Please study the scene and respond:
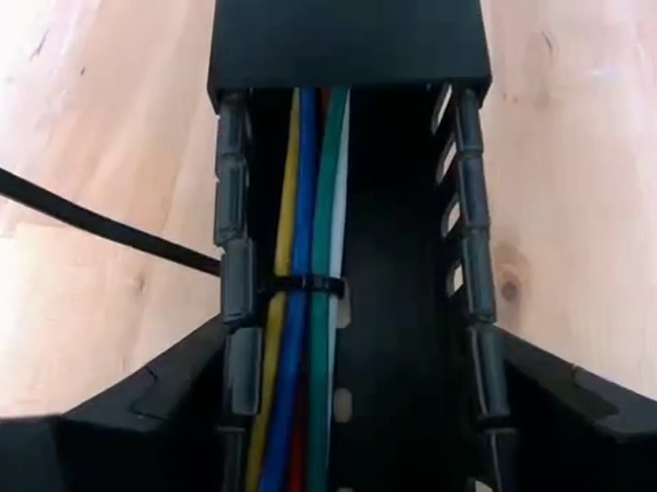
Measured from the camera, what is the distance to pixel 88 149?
12.2 centimetres

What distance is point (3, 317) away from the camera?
4.22 inches

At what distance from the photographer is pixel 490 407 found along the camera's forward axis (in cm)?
7.0

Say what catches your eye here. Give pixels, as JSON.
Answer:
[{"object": "cables", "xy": [301, 205]}, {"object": "thin black zip tie", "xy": [288, 289]}]

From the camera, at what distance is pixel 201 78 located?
5.15 inches

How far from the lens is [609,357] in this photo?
105 millimetres

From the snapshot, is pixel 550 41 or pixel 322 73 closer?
pixel 322 73

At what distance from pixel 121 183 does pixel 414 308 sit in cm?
8.4

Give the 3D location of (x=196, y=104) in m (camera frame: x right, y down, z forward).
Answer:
(-0.039, -0.041, 0.128)

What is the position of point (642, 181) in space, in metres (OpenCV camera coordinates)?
(0.083, -0.017, 0.119)

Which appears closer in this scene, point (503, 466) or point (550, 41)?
point (503, 466)

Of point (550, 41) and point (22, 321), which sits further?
point (550, 41)

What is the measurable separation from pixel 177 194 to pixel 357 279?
0.053 metres

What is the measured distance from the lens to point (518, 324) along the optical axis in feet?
0.353

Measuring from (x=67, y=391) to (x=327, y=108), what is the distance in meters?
0.090

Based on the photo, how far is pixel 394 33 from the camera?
0.300ft

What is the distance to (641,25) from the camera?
0.440ft
